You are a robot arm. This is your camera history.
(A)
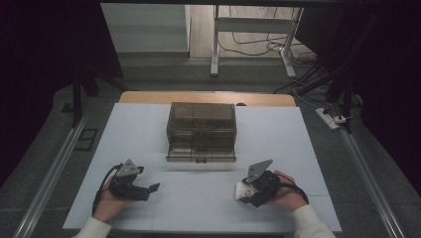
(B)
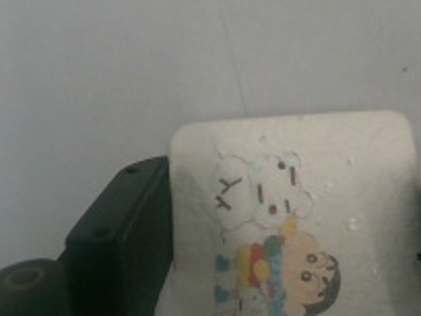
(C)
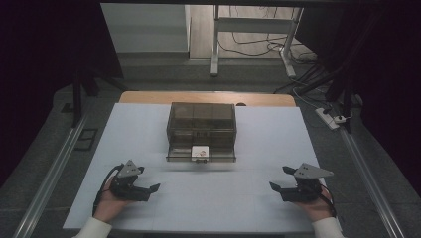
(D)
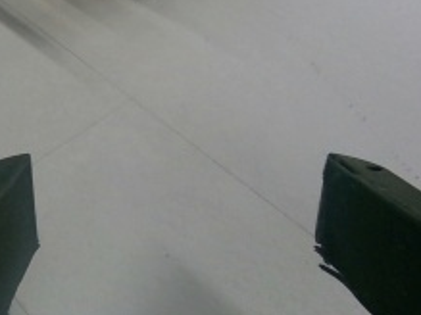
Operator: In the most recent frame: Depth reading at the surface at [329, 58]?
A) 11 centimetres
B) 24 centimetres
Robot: B
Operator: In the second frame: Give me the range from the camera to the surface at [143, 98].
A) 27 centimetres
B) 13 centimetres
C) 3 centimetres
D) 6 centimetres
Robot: B
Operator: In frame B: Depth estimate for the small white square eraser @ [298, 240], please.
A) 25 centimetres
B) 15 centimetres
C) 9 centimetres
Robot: C
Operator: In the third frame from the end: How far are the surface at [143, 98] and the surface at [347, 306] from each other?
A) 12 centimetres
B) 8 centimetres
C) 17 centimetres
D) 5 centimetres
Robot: B
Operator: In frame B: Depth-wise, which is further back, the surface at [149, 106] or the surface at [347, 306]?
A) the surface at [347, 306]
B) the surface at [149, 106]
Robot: B
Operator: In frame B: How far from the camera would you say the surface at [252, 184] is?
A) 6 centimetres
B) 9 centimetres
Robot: B
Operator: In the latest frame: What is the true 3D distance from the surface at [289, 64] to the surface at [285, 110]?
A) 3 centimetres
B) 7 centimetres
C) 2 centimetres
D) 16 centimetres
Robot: A
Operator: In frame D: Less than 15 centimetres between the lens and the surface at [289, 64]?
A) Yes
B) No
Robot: B
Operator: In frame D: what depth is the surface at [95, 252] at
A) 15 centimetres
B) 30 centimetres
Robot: A
